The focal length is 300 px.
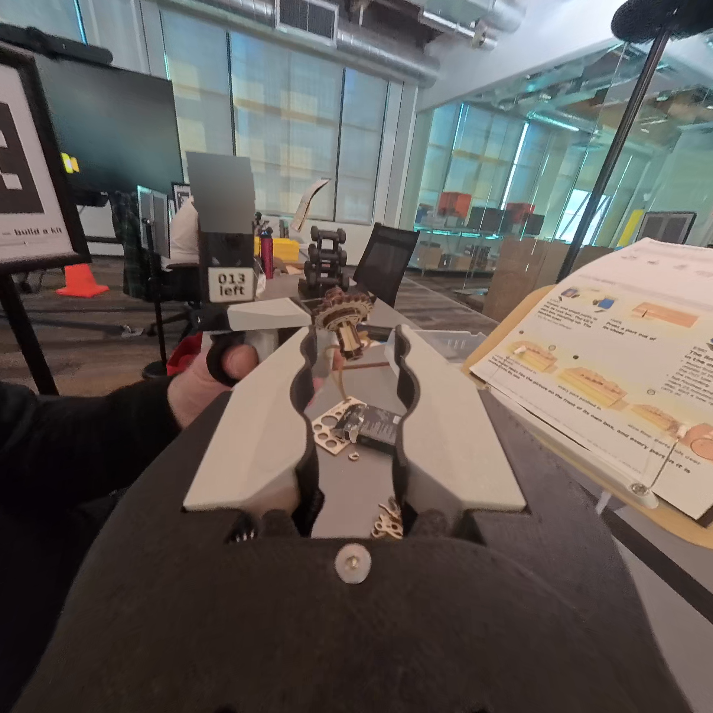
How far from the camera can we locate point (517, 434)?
0.078m

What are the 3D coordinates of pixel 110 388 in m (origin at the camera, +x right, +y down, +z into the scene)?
(-1.440, 0.186, 1.751)

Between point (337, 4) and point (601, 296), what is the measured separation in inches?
205.36

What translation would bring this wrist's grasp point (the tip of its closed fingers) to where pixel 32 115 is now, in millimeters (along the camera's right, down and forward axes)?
(-511, -365, 319)

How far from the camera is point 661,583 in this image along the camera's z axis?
1.293 feet

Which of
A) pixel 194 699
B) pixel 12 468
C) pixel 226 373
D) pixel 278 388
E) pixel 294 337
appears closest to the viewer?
pixel 194 699

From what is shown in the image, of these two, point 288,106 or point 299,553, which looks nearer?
point 299,553

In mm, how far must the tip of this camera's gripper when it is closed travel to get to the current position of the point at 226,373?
103

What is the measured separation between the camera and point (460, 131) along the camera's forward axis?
4.700 metres

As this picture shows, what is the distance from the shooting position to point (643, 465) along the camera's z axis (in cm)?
31.7

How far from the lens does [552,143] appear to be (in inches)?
176.15

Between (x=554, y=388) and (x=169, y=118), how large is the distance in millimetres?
3825

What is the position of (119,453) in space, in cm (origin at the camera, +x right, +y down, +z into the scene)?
(-22.4, 9.1, 28.2)

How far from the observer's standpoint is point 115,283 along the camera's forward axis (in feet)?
11.129

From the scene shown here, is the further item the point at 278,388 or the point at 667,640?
the point at 667,640

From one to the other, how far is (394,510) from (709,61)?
4.474m

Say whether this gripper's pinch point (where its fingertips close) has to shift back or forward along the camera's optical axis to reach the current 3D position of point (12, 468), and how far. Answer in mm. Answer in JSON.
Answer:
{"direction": "forward", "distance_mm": 100}

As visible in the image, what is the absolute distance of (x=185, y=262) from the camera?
1930mm

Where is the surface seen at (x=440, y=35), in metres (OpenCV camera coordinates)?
(1.100, -4.205, 3.914)

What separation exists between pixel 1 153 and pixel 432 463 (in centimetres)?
75.6

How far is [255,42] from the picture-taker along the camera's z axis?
3841mm

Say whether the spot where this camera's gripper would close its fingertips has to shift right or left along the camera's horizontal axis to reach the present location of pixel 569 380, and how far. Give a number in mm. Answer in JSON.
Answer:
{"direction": "right", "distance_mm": 287}

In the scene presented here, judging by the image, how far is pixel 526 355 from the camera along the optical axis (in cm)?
45.7

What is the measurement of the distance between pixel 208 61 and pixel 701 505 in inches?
221.45

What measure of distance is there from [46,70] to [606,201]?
5.348 m

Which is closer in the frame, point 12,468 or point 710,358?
point 12,468

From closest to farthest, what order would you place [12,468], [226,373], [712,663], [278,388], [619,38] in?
1. [278,388]
2. [226,373]
3. [12,468]
4. [712,663]
5. [619,38]
